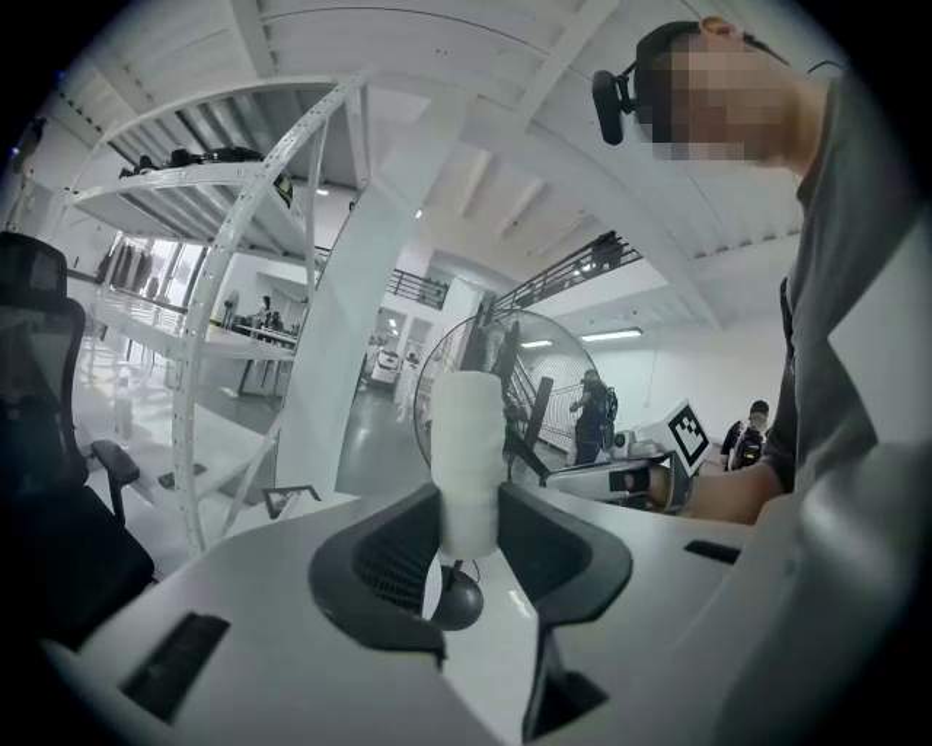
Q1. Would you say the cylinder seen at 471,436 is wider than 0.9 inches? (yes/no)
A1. yes

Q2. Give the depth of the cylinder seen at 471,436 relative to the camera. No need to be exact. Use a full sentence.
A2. The depth of the cylinder seen at 471,436 is 10 centimeters.

